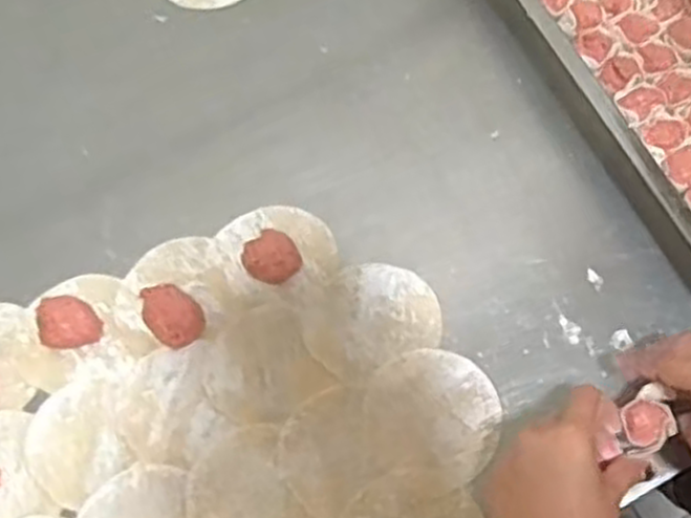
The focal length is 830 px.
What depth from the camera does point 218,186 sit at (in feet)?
1.967

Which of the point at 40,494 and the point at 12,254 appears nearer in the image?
the point at 40,494

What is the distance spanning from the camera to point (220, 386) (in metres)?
0.539

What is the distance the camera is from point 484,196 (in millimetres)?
564

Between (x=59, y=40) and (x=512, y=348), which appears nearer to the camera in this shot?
(x=512, y=348)

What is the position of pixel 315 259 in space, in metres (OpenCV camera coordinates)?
(-0.018, 0.001, 0.561)

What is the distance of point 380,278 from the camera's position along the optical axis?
0.550m

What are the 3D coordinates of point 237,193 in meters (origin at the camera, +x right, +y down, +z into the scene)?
(-0.072, -0.045, 0.594)

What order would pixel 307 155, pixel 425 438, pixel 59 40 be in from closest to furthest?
pixel 425 438
pixel 307 155
pixel 59 40

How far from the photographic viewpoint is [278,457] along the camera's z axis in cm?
51.7

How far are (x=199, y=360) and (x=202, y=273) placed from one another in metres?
0.059

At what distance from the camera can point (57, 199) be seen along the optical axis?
0.622 m

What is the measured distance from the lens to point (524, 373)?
1.683 ft

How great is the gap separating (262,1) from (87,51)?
13.5 cm

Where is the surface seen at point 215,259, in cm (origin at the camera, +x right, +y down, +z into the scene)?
(-8.3, 0.1, 57.0)

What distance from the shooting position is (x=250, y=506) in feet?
1.666

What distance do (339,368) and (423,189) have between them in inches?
5.43

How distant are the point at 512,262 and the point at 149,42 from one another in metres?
0.322

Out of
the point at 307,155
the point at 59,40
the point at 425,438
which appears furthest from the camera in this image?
the point at 59,40

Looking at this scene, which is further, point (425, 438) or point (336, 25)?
point (336, 25)

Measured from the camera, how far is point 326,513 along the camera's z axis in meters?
0.498

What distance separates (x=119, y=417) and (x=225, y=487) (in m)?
0.080

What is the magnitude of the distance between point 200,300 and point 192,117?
146 millimetres
